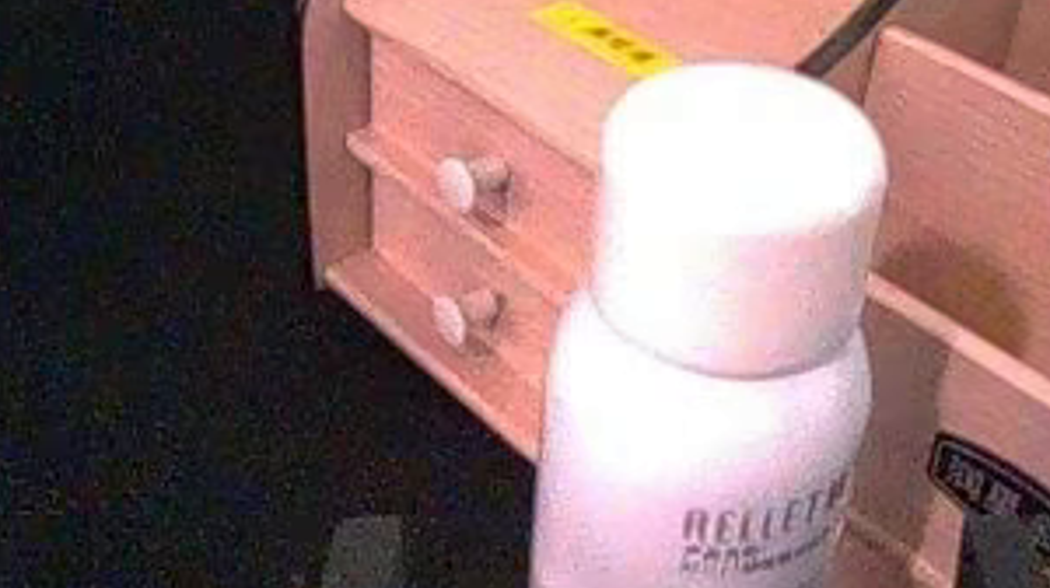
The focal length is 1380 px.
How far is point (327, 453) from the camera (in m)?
0.312
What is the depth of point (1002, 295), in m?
0.283
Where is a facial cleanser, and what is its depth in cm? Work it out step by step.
Location: (691, 491)
Opposite edges: (539, 450), (852, 485)
Apparent size = √((852 − 539)² + (485 − 450)²) = 315 px
Real size ≈ 4.1 cm
Depth = focal length × real size ÷ apparent size = 1380 × 4.1 ÷ 315 = 18.0 cm
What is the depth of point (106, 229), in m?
0.375
